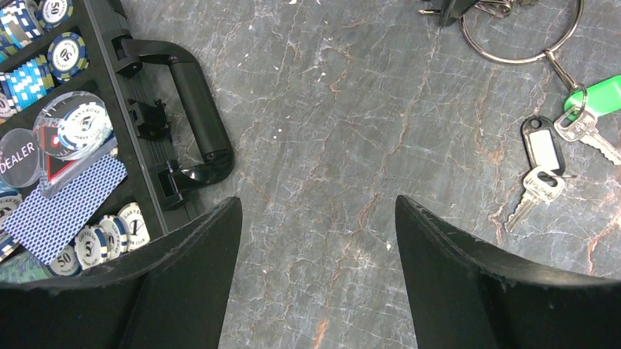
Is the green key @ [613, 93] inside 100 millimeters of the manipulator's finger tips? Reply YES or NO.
NO
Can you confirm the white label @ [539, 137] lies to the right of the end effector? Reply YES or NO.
YES
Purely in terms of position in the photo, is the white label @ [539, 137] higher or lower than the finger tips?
higher
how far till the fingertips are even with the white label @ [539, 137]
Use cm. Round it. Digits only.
9
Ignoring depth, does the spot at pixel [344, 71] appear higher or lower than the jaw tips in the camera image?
higher
